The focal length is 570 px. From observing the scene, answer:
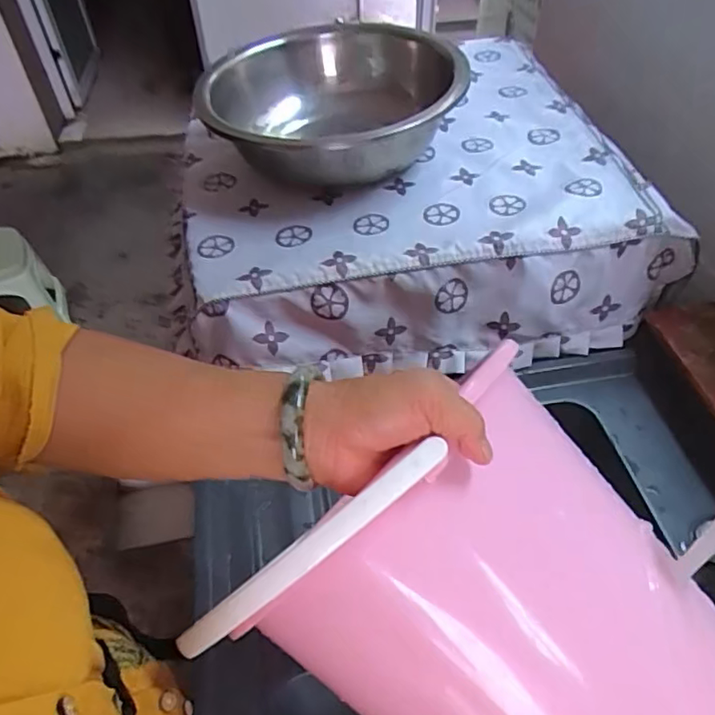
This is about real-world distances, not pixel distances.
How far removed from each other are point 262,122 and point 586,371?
51.8cm

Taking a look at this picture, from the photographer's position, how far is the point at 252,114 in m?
0.73

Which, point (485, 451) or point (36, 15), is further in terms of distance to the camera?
point (36, 15)

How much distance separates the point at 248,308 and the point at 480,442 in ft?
1.16

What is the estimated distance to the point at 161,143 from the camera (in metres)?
2.53

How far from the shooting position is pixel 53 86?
2.22 meters

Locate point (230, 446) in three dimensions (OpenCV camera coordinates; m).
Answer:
(-0.071, 0.051, 0.320)

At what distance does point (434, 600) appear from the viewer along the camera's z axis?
0.39 m

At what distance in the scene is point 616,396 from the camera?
68.1 cm

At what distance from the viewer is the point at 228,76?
2.330 feet

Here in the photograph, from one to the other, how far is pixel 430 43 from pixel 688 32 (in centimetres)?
52.4

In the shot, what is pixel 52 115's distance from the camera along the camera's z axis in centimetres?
224.4

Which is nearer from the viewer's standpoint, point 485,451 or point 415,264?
point 485,451

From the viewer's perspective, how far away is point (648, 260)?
0.66m

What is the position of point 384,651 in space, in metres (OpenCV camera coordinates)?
(0.018, 0.202, 0.381)

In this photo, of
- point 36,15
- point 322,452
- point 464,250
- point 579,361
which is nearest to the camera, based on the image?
point 322,452

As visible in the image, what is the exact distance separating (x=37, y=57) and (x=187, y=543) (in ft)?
5.98

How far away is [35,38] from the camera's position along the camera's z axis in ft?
6.89

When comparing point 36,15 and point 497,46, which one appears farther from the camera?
point 36,15

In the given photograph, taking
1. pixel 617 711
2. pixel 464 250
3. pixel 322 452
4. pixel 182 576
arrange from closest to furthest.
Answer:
1. pixel 322 452
2. pixel 617 711
3. pixel 464 250
4. pixel 182 576

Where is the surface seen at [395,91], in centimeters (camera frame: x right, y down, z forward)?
(5.0, -34.1, 76.0)

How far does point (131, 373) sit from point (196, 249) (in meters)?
0.34

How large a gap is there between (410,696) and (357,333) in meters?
0.37
